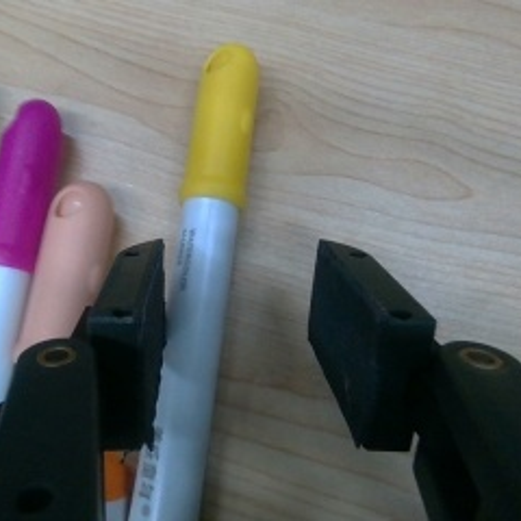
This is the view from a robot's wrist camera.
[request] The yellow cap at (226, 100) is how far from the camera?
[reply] The yellow cap at (226, 100) sits about 12.0 cm away.
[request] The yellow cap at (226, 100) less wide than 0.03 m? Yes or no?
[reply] Yes.
